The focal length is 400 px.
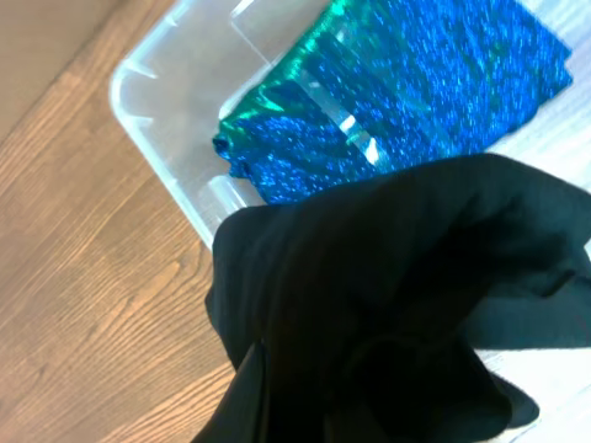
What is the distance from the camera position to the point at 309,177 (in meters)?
0.304

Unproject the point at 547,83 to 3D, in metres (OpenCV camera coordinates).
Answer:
(0.183, -0.101, 0.289)

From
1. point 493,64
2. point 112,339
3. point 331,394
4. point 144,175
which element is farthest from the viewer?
point 112,339

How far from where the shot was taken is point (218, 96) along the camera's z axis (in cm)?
35.4

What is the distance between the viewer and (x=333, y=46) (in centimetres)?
31.0

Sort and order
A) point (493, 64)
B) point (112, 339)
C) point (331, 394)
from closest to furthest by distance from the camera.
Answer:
point (331, 394), point (493, 64), point (112, 339)

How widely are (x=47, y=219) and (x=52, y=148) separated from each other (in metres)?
0.088

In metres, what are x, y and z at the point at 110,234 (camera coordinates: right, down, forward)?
(-0.215, 0.015, 0.460)

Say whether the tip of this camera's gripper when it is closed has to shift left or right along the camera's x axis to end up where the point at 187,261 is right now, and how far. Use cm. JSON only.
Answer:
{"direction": "left", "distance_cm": 11.6}

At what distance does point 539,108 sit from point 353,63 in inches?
6.11

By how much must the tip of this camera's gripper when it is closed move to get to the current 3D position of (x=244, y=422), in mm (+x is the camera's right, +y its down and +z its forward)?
(-6, -4, -35)

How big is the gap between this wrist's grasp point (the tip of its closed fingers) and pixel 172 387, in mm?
421

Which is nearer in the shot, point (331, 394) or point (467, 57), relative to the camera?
point (331, 394)

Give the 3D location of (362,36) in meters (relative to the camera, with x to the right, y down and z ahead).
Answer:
(0.050, -0.140, 0.301)

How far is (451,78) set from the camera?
28.7cm

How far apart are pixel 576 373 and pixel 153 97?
1.341 ft

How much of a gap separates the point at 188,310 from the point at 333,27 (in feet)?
1.041

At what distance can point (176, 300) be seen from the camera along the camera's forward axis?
44.4 centimetres

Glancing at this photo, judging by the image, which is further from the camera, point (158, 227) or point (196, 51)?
point (158, 227)

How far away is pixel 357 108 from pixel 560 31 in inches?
6.73

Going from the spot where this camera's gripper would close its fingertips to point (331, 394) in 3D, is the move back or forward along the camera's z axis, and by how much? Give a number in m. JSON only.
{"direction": "back", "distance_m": 0.027}

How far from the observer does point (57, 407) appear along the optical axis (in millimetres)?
519

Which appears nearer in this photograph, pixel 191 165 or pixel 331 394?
pixel 331 394

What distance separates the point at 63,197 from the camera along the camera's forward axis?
47.6 centimetres

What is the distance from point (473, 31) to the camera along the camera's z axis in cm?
28.6

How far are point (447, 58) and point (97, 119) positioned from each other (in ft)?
1.211

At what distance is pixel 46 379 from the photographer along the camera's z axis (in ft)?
1.702
